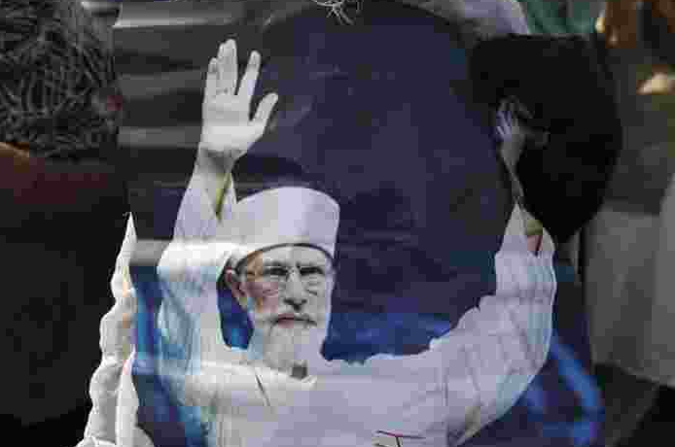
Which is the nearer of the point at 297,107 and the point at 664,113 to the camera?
the point at 297,107

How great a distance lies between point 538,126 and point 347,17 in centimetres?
32

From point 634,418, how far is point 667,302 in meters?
0.47

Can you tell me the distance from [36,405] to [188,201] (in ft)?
2.97

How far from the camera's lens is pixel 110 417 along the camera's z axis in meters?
1.24

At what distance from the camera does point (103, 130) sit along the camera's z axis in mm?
1944

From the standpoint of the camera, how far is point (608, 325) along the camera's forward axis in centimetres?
288

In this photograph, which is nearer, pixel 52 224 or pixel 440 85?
pixel 440 85

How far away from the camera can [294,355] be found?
109 centimetres

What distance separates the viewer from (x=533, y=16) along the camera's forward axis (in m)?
2.71

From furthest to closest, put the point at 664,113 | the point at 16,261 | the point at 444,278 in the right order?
the point at 664,113 → the point at 16,261 → the point at 444,278

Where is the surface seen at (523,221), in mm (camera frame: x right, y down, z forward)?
(269, -4, 1177)

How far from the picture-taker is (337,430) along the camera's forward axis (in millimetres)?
1068

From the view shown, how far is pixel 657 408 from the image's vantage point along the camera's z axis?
3243mm

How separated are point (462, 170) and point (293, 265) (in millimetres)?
272

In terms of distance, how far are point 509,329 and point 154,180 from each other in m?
0.55

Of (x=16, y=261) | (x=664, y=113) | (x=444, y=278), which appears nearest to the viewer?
(x=444, y=278)

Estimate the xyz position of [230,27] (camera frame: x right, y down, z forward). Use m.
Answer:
(-0.16, -0.29, 1.20)

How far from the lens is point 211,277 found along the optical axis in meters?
1.15

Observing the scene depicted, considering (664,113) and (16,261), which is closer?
(16,261)

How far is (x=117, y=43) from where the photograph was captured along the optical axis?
1.25 m

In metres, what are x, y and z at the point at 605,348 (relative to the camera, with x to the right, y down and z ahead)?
(0.96, 0.45, 2.90)

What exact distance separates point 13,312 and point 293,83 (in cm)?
99
